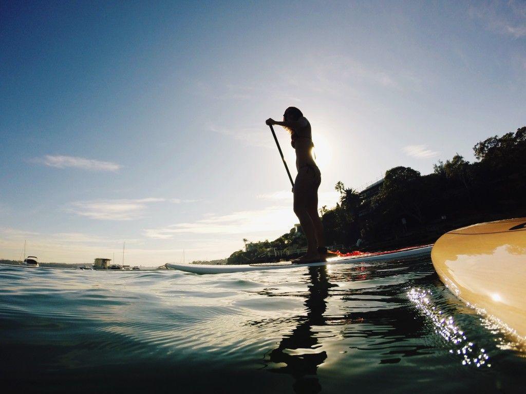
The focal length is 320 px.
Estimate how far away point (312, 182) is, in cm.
320.5
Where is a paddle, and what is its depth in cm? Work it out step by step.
Location: (282, 156)
Edge pixels: (270, 124), (293, 191)
Size in pixels = sqrt((293 - 270)^2 + (191 - 124)^2) = 71 px
Real size ≈ 83.7 cm
Depth = focal length * real size / size in pixels = 320 * 83.7 / 71 = 377.2 cm
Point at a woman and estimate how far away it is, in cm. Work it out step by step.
Location: (305, 184)
Edge pixels: (293, 106), (316, 261)
Size in pixels = sqrt((316 - 293)^2 + (261 - 106)^2) = 157 px
Real size ≈ 156.2 cm
Depth = focal length * real size / size in pixels = 320 * 156.2 / 157 = 318.4 cm
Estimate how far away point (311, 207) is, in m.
3.218
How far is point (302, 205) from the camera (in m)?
3.138
